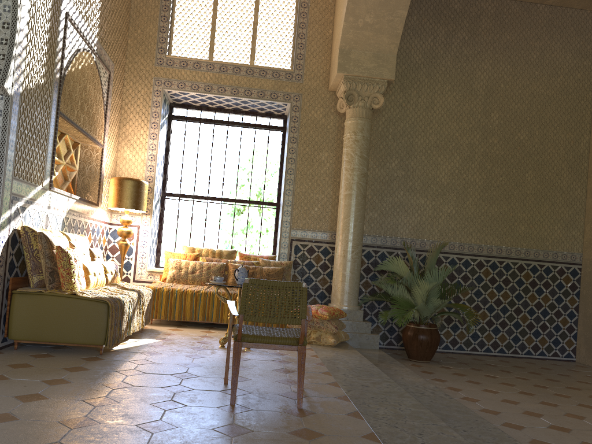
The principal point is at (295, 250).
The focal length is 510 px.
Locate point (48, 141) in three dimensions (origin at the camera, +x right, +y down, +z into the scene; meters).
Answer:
(-3.57, -1.57, 7.40)

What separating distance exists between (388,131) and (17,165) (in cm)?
786

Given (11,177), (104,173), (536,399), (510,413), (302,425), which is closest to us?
(302,425)

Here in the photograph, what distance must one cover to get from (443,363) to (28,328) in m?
7.49

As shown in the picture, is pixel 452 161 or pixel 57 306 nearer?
pixel 57 306

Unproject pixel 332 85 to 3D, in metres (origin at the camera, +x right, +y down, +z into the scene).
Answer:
(0.79, -3.62, 11.20)

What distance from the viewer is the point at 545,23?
1210 centimetres

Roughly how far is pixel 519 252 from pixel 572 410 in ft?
17.4

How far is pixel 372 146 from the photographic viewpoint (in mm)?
11643

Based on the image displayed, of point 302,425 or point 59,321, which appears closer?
point 302,425

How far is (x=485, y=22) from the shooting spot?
12.0 meters

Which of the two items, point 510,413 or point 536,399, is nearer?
point 510,413

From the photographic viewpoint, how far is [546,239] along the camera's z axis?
39.4 feet

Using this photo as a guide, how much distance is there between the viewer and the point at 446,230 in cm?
1177

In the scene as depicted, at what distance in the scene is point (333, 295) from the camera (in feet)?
35.2

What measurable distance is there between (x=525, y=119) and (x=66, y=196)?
10062mm

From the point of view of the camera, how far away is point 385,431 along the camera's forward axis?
442 cm

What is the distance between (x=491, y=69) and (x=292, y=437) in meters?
10.8

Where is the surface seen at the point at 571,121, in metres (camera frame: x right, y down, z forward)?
(6.52, -3.06, 12.11)

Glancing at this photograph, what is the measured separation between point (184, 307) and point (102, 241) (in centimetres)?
235

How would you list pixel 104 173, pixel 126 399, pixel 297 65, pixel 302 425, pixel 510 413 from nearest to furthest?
1. pixel 302 425
2. pixel 126 399
3. pixel 510 413
4. pixel 104 173
5. pixel 297 65

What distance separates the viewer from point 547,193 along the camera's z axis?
39.4ft

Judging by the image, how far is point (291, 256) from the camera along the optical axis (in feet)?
37.4
